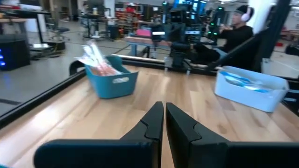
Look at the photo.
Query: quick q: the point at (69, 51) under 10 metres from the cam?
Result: Yes.
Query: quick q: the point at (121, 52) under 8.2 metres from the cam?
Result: Yes.
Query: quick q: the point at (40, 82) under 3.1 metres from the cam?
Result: Yes.
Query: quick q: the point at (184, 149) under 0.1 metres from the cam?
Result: Yes.
